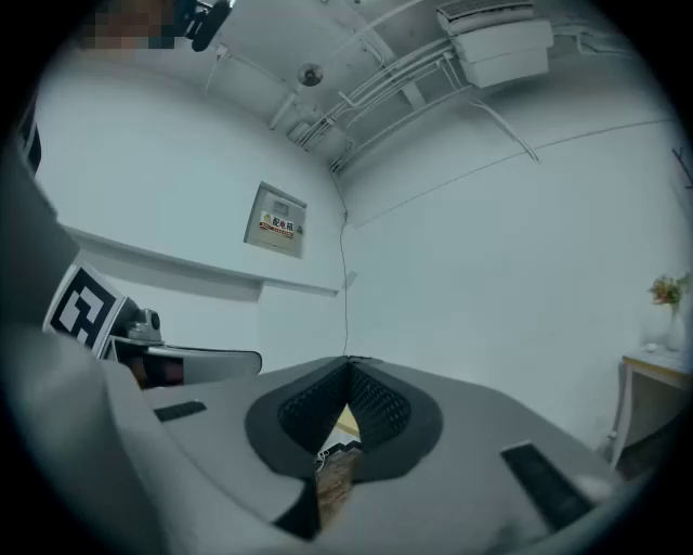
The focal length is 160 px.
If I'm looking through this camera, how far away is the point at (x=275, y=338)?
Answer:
Roughly 98.4 centimetres from the viewpoint.
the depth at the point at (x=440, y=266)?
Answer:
95.4 centimetres from the camera.
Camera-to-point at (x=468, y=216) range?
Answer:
Around 86.2 centimetres.
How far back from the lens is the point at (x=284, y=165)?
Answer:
The point at (x=284, y=165) sits about 123.1 centimetres away.
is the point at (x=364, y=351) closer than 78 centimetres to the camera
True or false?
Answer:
false
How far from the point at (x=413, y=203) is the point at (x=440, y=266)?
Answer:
About 54.6 centimetres.
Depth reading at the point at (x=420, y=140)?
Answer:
Depth: 115.7 centimetres.
